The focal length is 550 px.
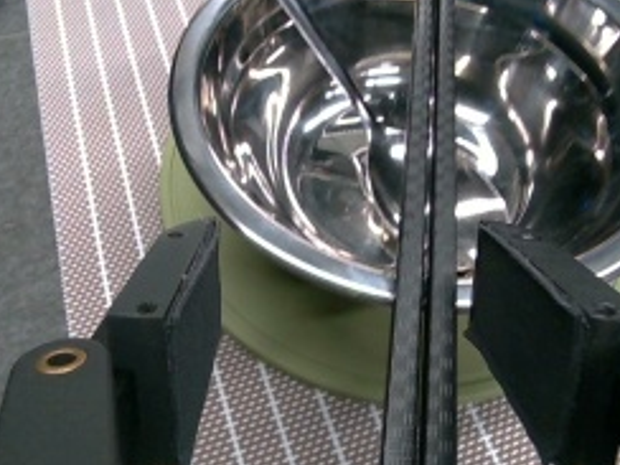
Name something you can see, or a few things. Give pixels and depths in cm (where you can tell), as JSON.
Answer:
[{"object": "green saucer", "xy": [321, 351], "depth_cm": 15.3}, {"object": "striped mat", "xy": [270, 461], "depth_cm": 14.7}, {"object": "metal spoon", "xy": [308, 34], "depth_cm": 17.2}, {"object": "steel bowl", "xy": [186, 148], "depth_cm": 13.3}, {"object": "black chopsticks", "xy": [428, 181]}]

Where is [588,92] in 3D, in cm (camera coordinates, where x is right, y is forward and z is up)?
(8.5, 16.9, 4.3)

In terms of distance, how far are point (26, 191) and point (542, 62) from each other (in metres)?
0.998

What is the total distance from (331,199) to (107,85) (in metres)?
0.105

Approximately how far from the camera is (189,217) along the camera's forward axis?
6.99 inches

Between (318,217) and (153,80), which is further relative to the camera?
(153,80)

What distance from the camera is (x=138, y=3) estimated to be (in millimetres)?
242

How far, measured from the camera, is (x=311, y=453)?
0.485ft

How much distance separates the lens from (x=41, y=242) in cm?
93.4

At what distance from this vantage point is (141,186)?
0.192 m

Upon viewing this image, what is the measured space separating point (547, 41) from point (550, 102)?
0.019 m

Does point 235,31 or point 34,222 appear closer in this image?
point 235,31

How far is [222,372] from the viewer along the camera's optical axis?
0.521 feet

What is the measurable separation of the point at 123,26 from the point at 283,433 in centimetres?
18.1

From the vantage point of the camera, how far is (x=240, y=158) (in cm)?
16.2

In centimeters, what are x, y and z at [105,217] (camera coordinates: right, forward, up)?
(-6.9, 18.6, 0.5)

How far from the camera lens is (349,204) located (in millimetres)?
181

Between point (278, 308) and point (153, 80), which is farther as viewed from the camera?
point (153, 80)
